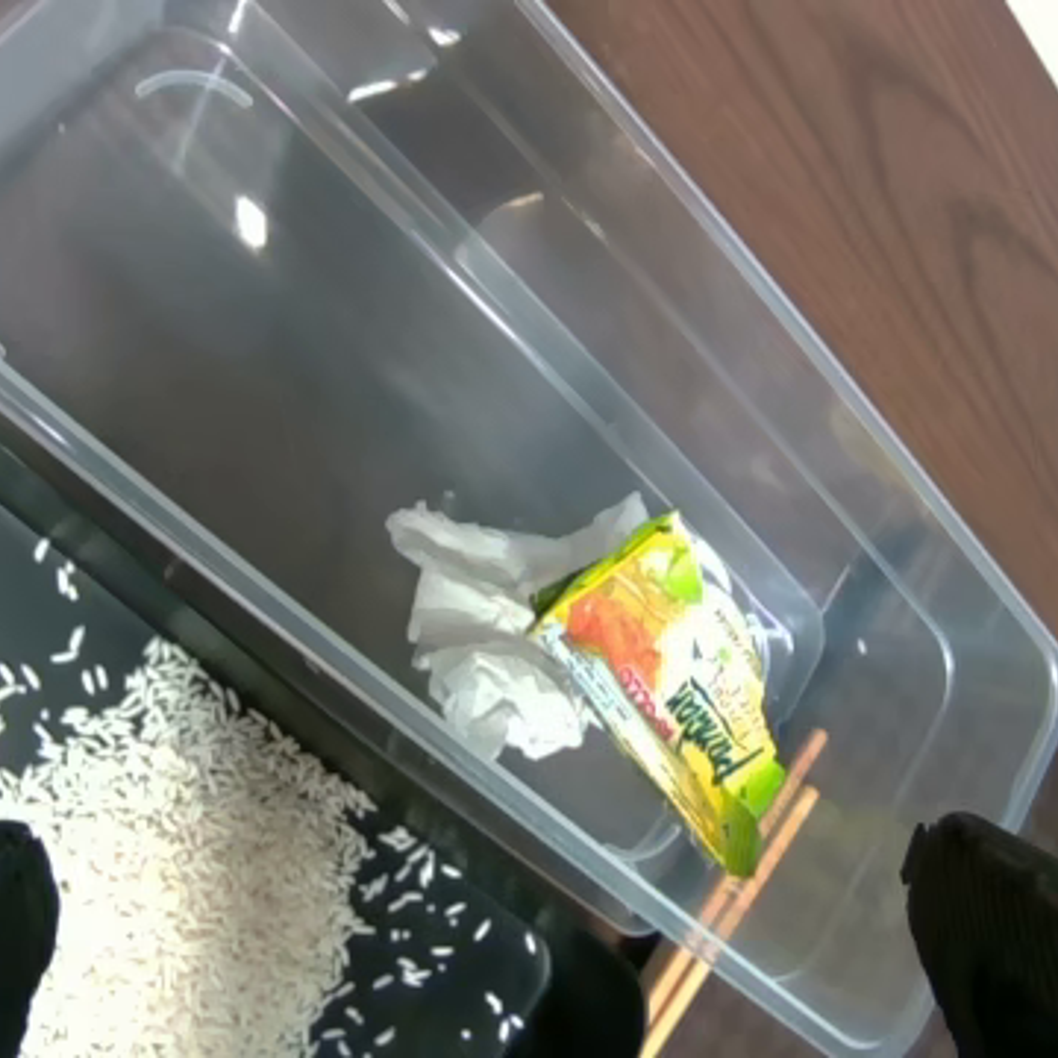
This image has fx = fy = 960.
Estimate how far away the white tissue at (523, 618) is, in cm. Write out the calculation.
Actual span ≈ 6.5 cm
Edges: (519, 533), (531, 756)
Apparent span = √((531 - 519)² + (756 - 533)²) = 223 px
Depth = focal length × actual span / apparent span = 960 × 6.5 / 223 = 28.0 cm
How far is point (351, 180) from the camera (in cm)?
28.3
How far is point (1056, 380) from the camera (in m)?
0.44
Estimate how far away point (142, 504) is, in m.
0.25
